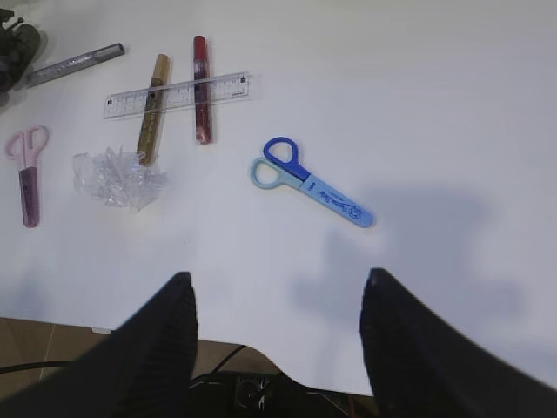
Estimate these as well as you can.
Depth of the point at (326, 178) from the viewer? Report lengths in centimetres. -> 38.0
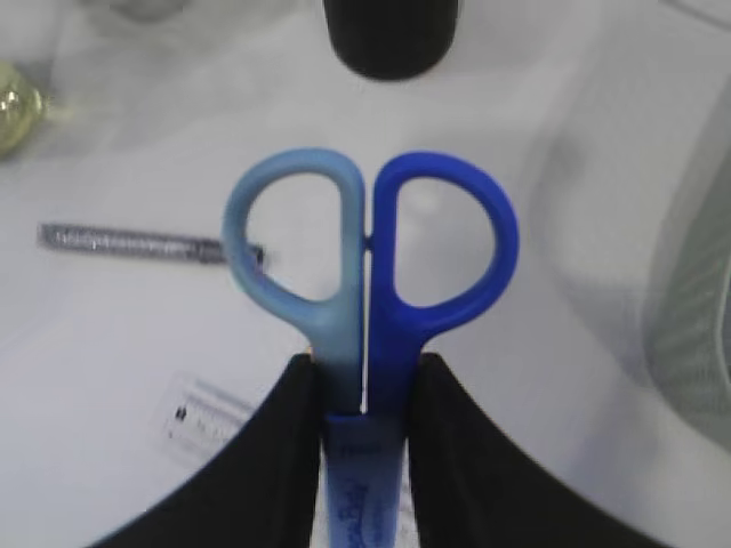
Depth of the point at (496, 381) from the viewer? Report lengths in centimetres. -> 28.9
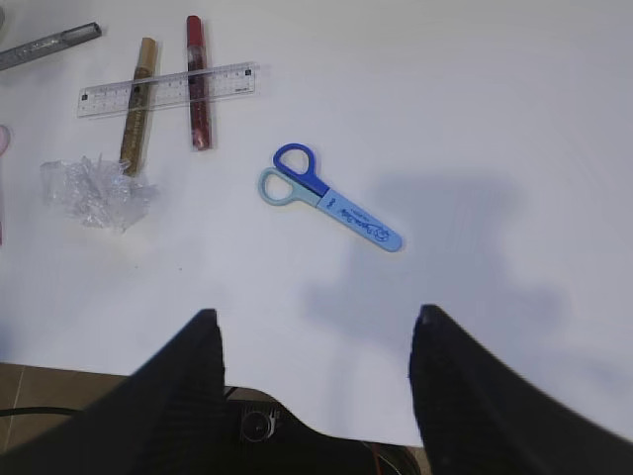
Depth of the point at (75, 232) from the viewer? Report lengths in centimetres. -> 41.0
